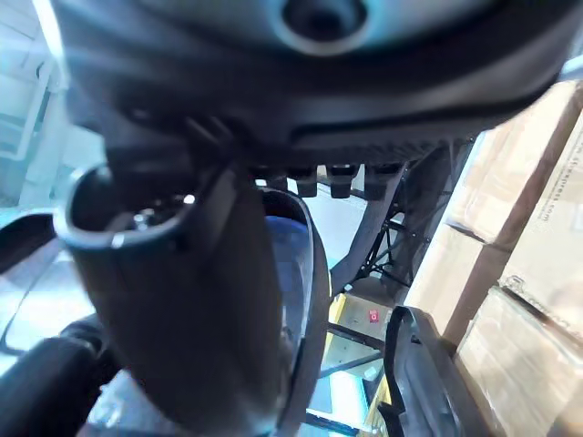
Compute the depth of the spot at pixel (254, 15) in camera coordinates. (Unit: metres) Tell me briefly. The spot at pixel (254, 15) has a depth from the camera of 0.040 m.
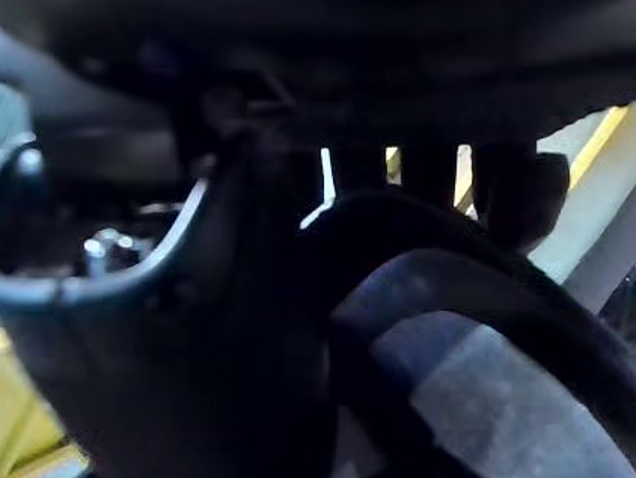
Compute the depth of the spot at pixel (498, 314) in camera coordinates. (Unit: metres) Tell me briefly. The spot at pixel (498, 314) has a depth from the camera of 0.079 m.
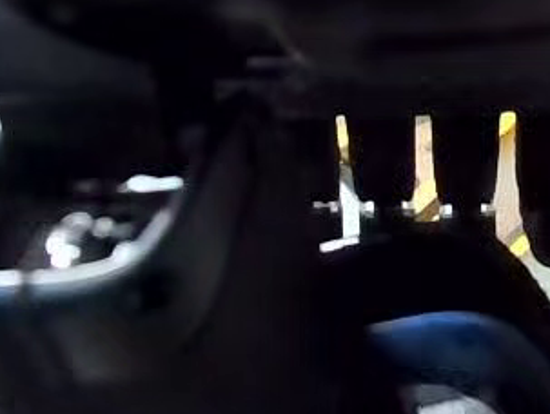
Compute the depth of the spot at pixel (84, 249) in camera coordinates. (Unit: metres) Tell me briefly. The spot at pixel (84, 249) has a depth from the camera of 0.057 m.
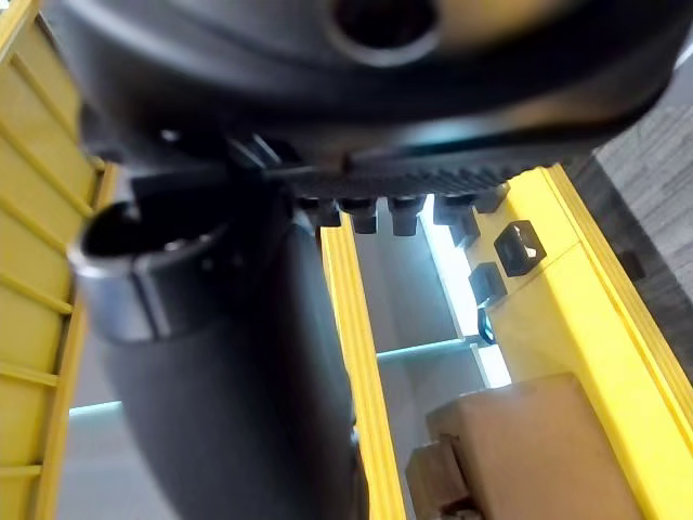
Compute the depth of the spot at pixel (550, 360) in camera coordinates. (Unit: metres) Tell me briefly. The spot at pixel (550, 360) has a depth from the camera of 0.720 m.
